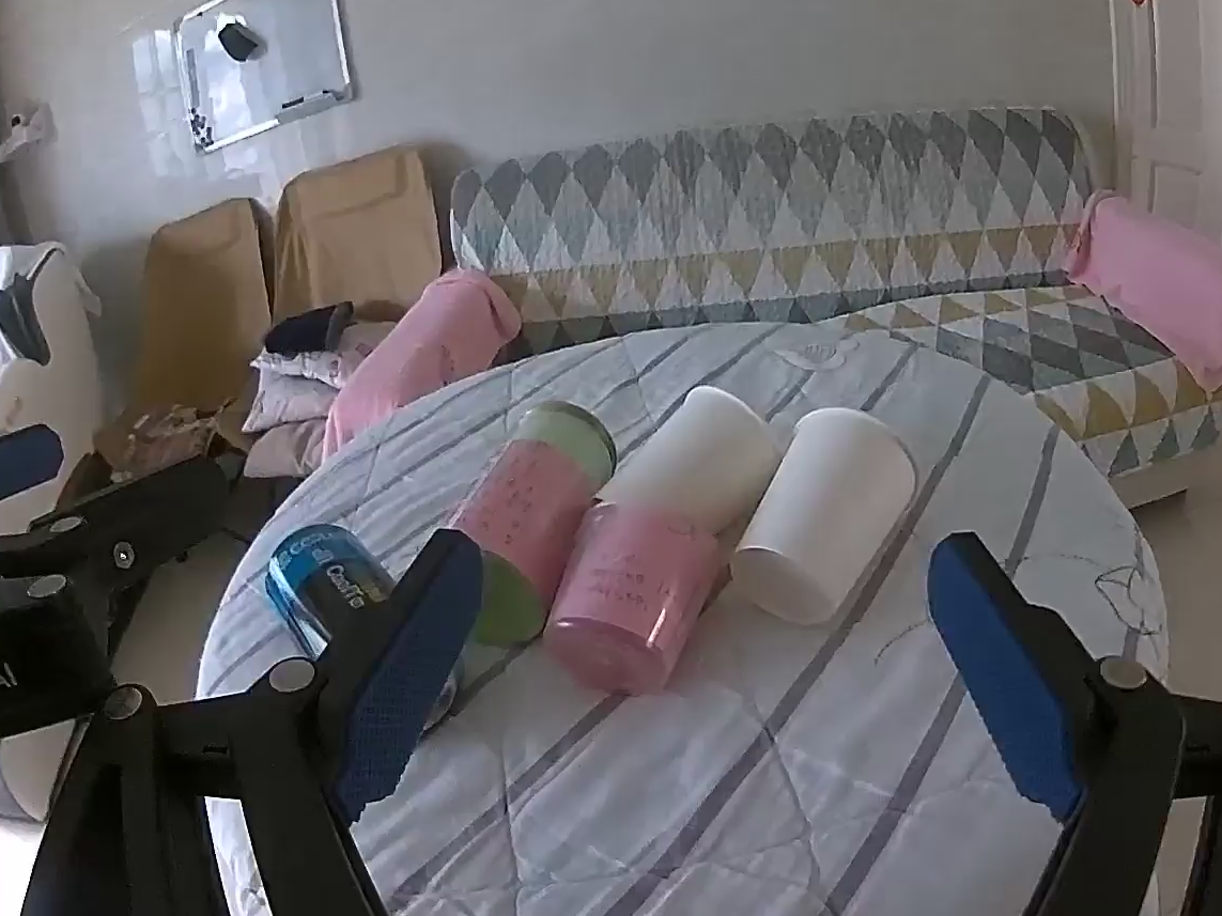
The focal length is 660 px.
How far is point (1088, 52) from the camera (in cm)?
146.6
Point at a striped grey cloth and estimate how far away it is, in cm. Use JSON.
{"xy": [746, 839], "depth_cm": 19.1}
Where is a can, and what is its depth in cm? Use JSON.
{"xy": [325, 578], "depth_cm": 25.7}
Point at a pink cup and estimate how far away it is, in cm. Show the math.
Position in the image: (639, 578)
Edges: (565, 577), (695, 622)
Size in the image = √((695 - 565)² + (622 - 577)²) = 138 px
Actual size ≈ 5.8 cm
Distance = focal length · actual size / size in the image = 660 · 5.8 / 138 = 27.7 cm
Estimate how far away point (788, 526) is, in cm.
27.5
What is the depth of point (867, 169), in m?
1.416
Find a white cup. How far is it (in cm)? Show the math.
Position in the image: (841, 492)
Edges: (779, 615), (876, 418)
Size in the image = √((876 - 779)² + (615 - 418)²) = 220 px
Actual size ≈ 10.3 cm
Distance = focal length · actual size / size in the image = 660 · 10.3 / 220 = 30.9 cm
